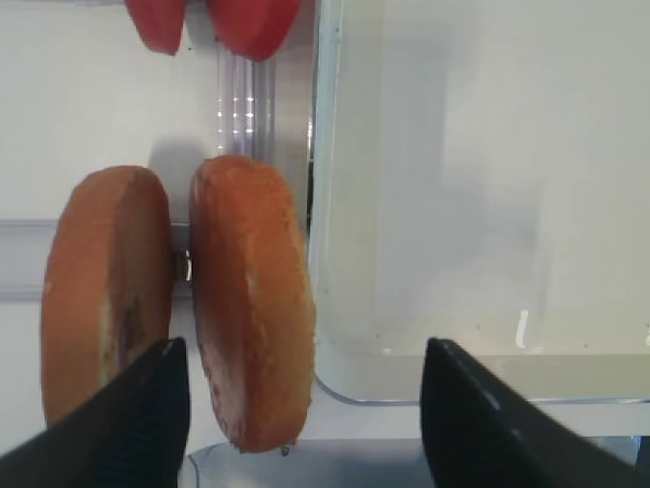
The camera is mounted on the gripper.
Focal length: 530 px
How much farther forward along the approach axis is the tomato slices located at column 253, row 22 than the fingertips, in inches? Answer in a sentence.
The remaining forward travel before the fingers are even with the tomato slices located at column 253, row 22 is 2.1 inches.
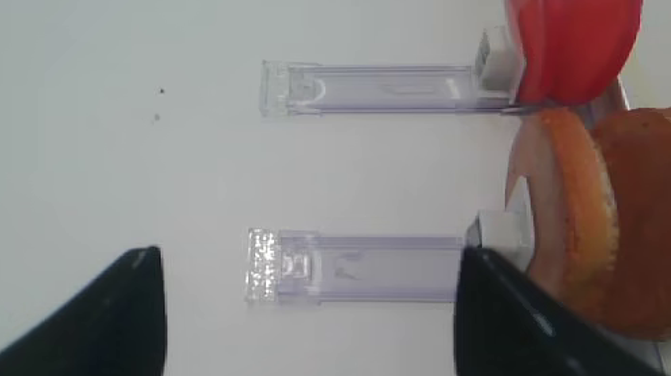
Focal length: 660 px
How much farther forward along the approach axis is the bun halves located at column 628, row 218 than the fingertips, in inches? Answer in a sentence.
The remaining forward travel before the fingers are even with the bun halves located at column 628, row 218 is 5.5 inches.
